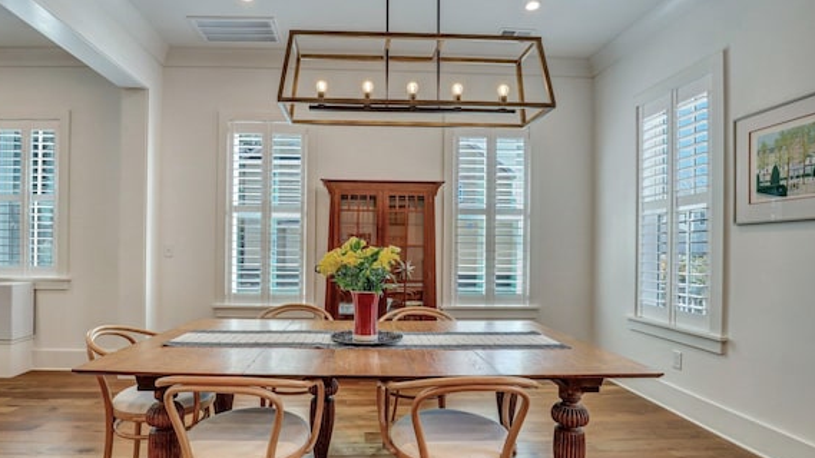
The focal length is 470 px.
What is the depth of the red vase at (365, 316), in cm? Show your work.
Endpoints: (365, 291), (365, 341)
True size: about 25.9 cm
Size in the image = 341 - 291 = 50 px
Depth = focal length * true size / size in the image = 470 * 25.9 / 50 = 243.5 cm
